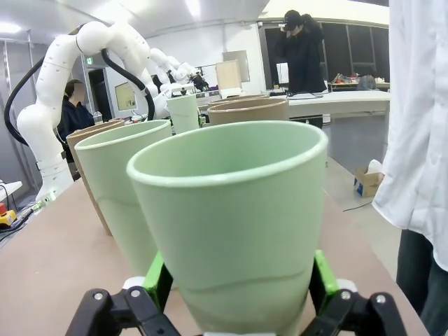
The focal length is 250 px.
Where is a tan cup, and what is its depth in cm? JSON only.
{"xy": [262, 108], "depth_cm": 22.4}
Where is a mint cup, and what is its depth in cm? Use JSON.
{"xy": [231, 192], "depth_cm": 6.4}
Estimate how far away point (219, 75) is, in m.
2.15
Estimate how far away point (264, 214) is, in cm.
6.9
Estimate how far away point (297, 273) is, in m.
0.09
